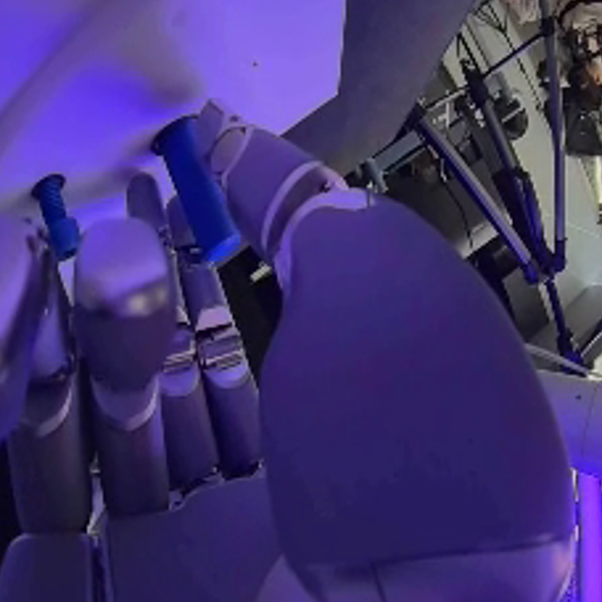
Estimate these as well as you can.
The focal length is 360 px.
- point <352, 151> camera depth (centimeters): 45.1
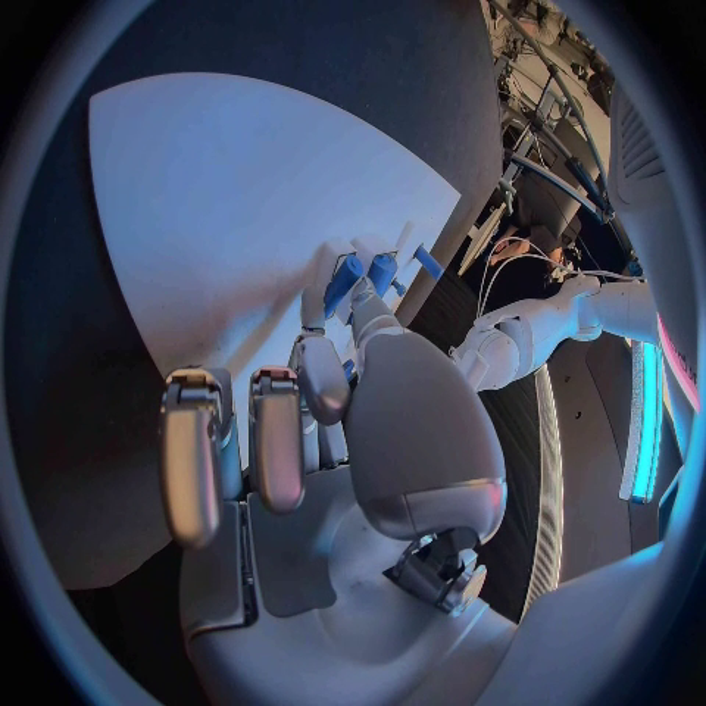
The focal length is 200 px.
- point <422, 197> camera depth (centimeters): 17.3
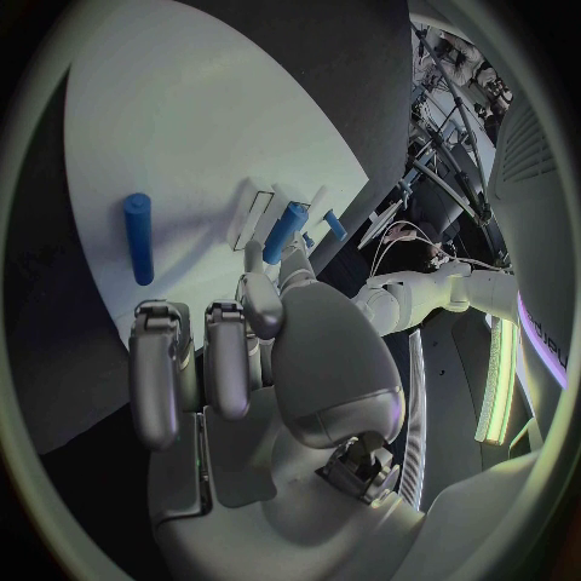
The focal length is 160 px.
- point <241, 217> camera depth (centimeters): 12.5
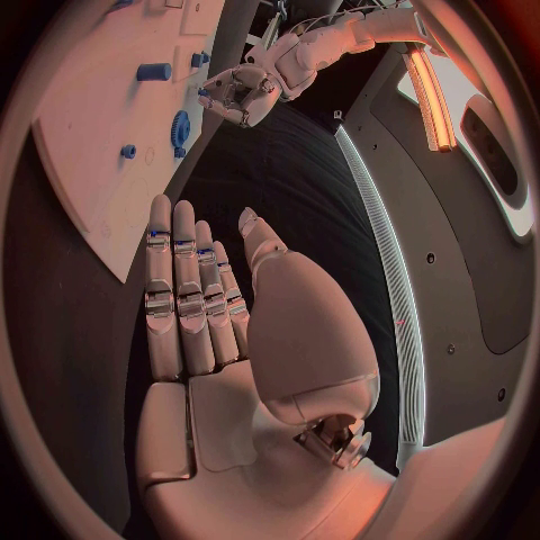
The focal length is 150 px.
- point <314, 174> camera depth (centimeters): 139.1
